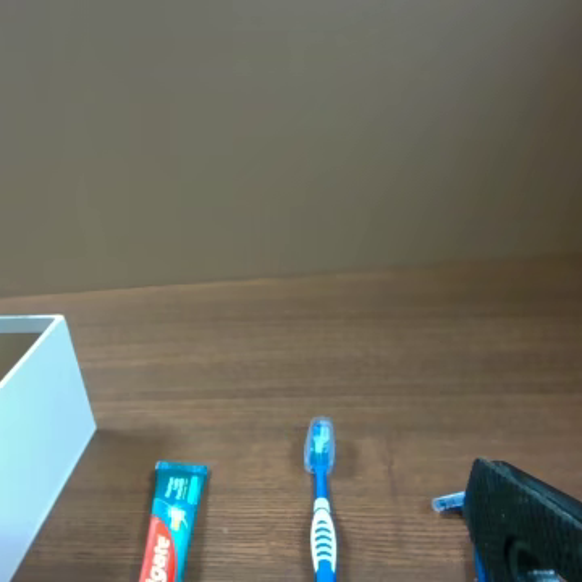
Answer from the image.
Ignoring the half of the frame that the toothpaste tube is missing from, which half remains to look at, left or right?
left
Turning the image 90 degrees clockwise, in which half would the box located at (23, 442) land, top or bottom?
top
